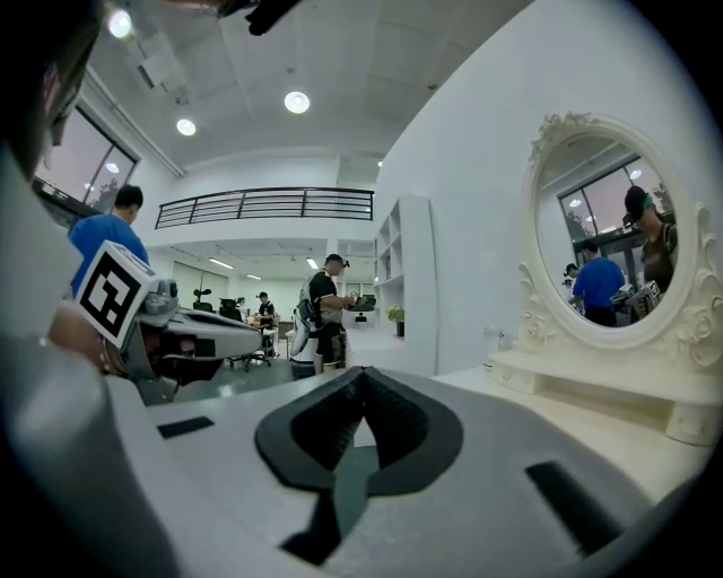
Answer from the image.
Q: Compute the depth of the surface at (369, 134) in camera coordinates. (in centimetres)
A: 364.8
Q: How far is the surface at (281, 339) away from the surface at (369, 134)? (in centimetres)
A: 564.3
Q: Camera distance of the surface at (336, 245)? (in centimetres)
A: 337.7
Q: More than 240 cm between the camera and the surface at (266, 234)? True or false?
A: True.
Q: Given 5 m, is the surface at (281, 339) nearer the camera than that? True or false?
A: True.
